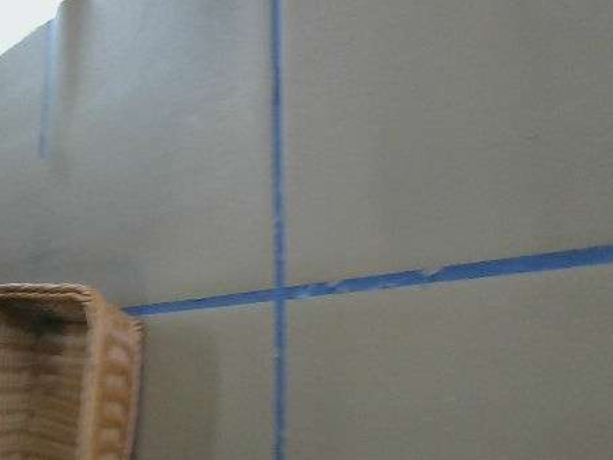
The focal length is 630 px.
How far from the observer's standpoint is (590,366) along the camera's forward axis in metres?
0.332

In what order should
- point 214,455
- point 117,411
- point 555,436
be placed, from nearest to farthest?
point 555,436
point 214,455
point 117,411

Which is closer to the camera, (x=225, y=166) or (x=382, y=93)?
(x=382, y=93)

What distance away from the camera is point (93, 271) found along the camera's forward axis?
23.73 inches

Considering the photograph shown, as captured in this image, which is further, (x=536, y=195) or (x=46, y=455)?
(x=46, y=455)

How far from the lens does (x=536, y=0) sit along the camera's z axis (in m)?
0.384

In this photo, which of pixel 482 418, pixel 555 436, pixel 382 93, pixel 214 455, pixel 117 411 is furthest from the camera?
pixel 117 411

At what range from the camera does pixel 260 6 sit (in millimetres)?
527

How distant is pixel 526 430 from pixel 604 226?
117 millimetres

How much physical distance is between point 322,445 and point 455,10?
0.984 ft

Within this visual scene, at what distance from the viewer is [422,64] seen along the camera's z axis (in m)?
0.424

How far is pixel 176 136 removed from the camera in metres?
0.562

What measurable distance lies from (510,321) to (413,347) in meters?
0.062

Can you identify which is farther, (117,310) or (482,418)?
(117,310)

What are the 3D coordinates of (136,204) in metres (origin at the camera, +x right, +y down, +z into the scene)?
(-0.158, -0.023, 0.580)

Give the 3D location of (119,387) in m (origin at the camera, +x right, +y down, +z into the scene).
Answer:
(-0.155, 0.130, 0.514)

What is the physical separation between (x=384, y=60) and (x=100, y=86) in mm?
342

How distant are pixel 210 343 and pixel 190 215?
112 millimetres

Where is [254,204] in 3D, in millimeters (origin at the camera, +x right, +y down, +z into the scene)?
(-41, -20, 493)

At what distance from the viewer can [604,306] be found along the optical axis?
0.333m

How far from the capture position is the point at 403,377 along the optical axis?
1.285ft

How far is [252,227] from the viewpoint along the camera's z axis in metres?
0.488

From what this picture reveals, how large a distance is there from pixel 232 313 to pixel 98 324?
0.114 metres
